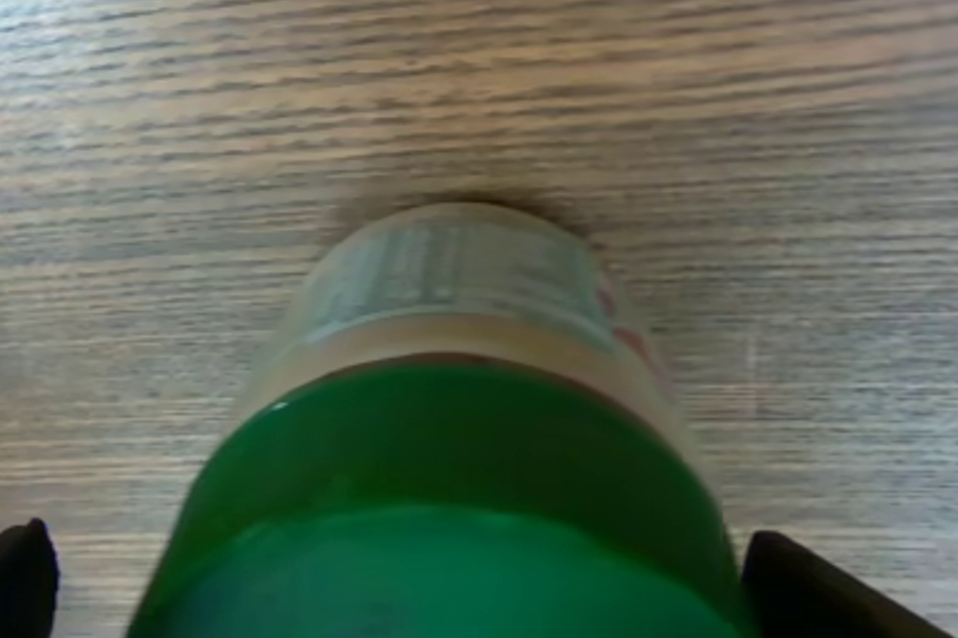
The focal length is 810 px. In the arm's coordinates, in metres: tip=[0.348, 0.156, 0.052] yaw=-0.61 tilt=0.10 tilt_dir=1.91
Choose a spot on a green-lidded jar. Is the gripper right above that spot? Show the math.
Green-lidded jar: at (448, 561)
Where the gripper would land: (424, 335)
Error right in the image ≈ 0.007 m
Error up in the image ≈ 0.022 m, after correcting for the viewing angle (in raw pixels, the point is below the landing spot)
Image right, in the arm's axes = (cos(yaw), sin(yaw)) = (cos(-0.61), sin(-0.61)) = (0.820, -0.573)
Image up, in the arm's axes = (-sin(yaw), cos(yaw)) = (0.573, 0.820)
Move = error right · image right + error up · image up = 0.007 · (0.820, -0.573) + 0.022 · (0.573, 0.820) = (0.018, 0.014) m
Goal = tip + move = (0.348, 0.156) + (0.018, 0.014) = (0.366, 0.170) m
Length of the move = √(0.018² + 0.014²) = 0.023 m
Lined up (within 0.02 m)? 0.023 ≥ 0.02, so no
